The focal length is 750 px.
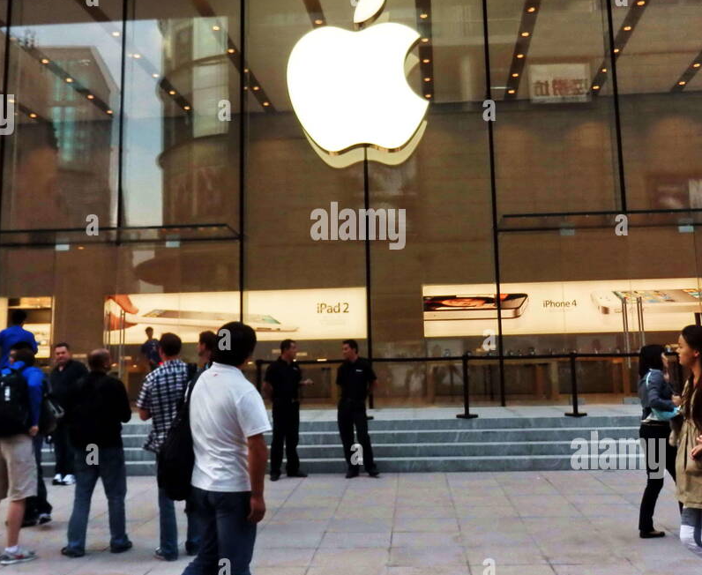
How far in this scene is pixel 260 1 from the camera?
15.1m

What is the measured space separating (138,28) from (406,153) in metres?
6.04

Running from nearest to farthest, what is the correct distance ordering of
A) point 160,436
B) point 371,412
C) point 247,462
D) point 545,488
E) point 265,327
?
point 247,462, point 160,436, point 545,488, point 371,412, point 265,327

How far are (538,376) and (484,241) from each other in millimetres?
2873

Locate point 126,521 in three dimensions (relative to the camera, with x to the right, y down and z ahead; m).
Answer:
(-2.17, 2.26, 7.31)

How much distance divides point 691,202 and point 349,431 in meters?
9.33

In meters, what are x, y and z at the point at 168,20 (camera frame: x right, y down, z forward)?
(-3.75, -5.48, 15.25)

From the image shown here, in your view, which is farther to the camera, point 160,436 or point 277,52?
point 277,52

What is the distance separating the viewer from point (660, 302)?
50.7 ft

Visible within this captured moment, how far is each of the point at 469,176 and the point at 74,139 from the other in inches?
317

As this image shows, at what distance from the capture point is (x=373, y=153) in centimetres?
1515

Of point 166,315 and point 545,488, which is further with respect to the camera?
point 166,315

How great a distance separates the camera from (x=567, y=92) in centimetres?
1526

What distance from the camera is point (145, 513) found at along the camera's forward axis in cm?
769

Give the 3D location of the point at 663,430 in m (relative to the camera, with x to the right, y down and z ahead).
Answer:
(2.63, 1.20, 6.29)

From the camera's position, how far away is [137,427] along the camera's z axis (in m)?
11.4

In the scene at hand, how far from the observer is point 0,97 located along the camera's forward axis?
1531 centimetres

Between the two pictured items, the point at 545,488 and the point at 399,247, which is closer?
the point at 545,488

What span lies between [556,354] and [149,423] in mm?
8126

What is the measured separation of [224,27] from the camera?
600 inches

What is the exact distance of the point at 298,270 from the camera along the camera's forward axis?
15.3m

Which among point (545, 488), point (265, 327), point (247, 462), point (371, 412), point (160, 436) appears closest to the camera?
point (247, 462)

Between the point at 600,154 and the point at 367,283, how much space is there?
17.6ft
